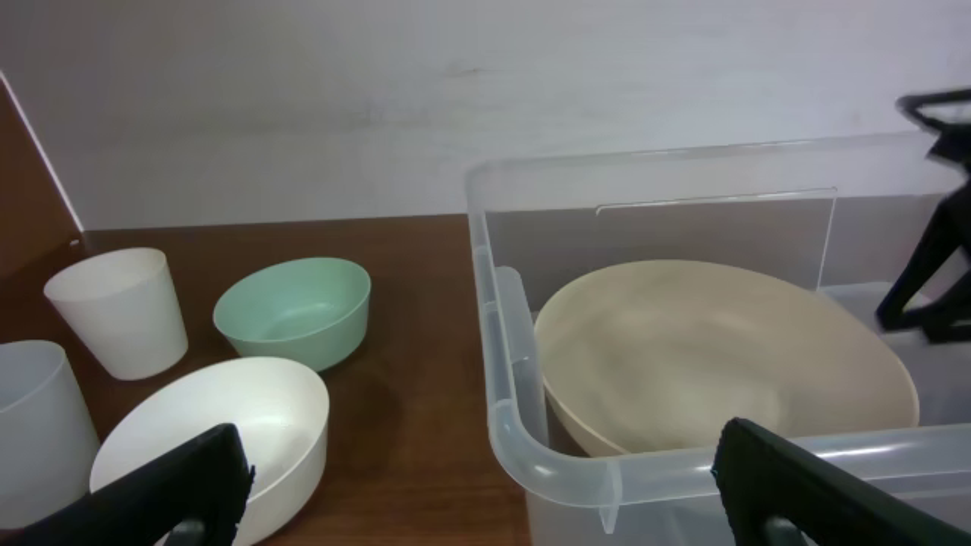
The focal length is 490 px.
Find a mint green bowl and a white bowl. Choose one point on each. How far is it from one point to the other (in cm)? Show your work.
Mint green bowl: at (292, 313), depth ≈ 43.1 cm
White bowl: at (261, 393), depth ≈ 31.5 cm
Gap in the image plane ≈ 5.0 cm
Depth gap = 43.1 − 31.5 = 11.6 cm
Total distance = √(gap in the image plane² + depth gap²) = √(5.0² + 11.6²) = 12.6 cm
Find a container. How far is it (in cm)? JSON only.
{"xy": [800, 211], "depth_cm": 38.6}
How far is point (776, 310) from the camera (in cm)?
34.0
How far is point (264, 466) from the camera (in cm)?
29.8
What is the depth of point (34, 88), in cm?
56.8
